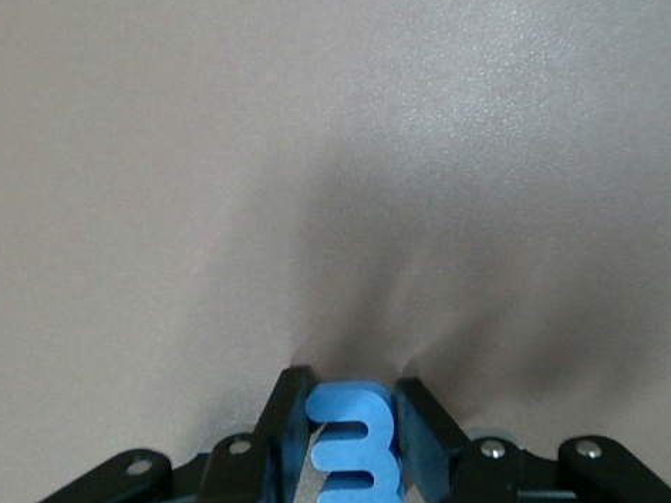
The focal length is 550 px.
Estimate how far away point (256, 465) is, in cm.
11.0
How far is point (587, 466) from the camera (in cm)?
10.2
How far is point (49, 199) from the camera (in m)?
0.165
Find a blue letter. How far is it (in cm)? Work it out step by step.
Position in the image: (353, 472)
Opposite edges: (310, 456), (396, 448)
Apparent size = sqrt((396 - 310)^2 + (456 - 448)^2) = 86 px
Physical size: about 2.3 cm
Depth = focal length * physical size / apparent size = 550 * 2.3 / 86 = 14.7 cm
